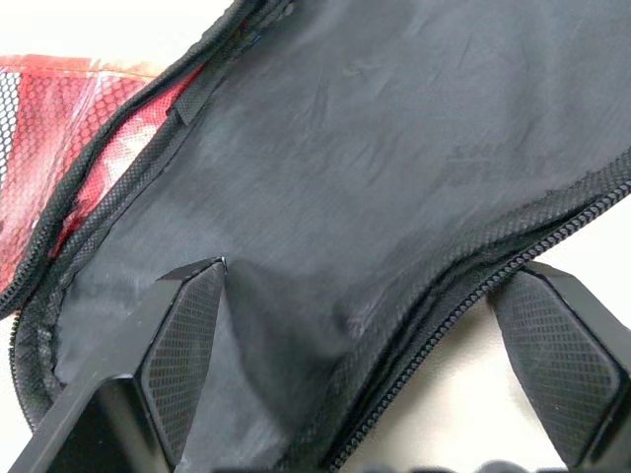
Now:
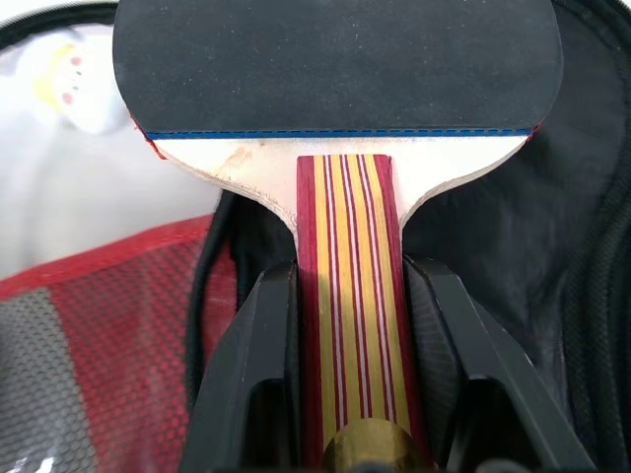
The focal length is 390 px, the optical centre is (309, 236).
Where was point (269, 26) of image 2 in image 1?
out of view
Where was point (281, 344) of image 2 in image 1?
on the gripper
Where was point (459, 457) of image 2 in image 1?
on the gripper
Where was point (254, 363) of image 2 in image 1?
on the gripper
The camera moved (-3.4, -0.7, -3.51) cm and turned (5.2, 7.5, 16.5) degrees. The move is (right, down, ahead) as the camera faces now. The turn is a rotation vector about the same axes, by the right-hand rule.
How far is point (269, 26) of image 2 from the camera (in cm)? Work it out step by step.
Match in image 1: out of view, so can't triangulate
Depth by eye ≈ 12.1 cm
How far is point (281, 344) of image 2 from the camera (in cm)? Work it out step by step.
Match in image 1: it moves with the camera, so can't triangulate
Depth by eye ≈ 6.3 cm
